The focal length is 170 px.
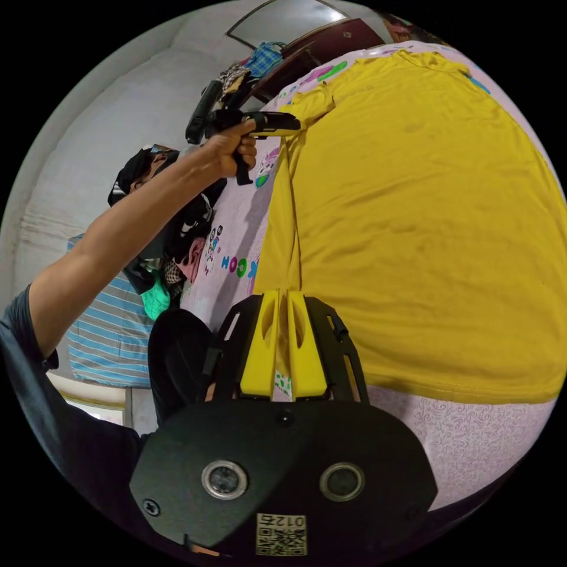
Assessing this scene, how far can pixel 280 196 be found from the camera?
25.6 cm

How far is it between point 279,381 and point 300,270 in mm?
158

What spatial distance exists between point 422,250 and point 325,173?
0.586 feet

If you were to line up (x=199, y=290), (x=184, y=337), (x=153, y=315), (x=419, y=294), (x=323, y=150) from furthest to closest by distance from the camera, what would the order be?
(x=153, y=315) → (x=199, y=290) → (x=184, y=337) → (x=323, y=150) → (x=419, y=294)

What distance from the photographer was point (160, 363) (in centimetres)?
28.3

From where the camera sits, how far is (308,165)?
24.1cm

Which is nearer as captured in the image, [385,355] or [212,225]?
[385,355]

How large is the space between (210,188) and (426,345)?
878 millimetres

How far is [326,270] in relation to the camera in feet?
0.613

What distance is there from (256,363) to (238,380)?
0.011m

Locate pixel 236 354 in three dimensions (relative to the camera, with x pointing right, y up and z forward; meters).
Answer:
(-0.022, -0.031, 0.071)

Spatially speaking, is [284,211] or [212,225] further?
[212,225]

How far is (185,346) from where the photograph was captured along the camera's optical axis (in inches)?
12.16

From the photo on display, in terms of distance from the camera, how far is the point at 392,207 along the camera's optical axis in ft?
0.449

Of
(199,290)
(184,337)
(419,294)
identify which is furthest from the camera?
(199,290)

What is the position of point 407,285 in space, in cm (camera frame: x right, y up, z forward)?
(10.8, 0.2, 12.1)

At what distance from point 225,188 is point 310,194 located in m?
0.563

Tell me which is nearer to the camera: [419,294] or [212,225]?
[419,294]

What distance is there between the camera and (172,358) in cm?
28.8

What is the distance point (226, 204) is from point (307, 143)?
0.393m

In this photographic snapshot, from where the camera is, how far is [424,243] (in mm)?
113

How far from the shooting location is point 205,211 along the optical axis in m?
0.609

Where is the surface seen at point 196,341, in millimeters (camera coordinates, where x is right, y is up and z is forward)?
(-194, -118, 333)
